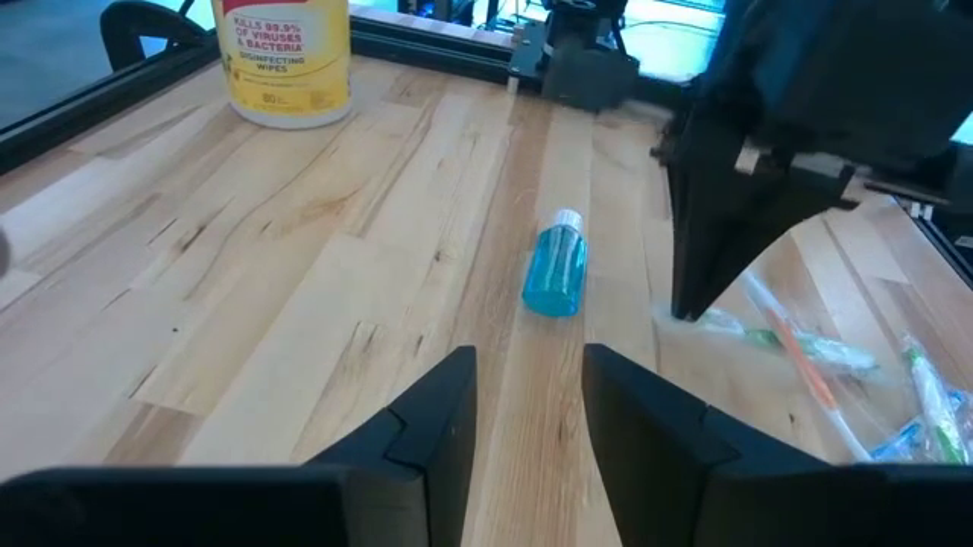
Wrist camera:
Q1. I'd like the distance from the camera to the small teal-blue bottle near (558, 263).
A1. 31.7 cm from the camera.

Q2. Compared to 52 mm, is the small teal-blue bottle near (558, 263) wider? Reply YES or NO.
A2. NO

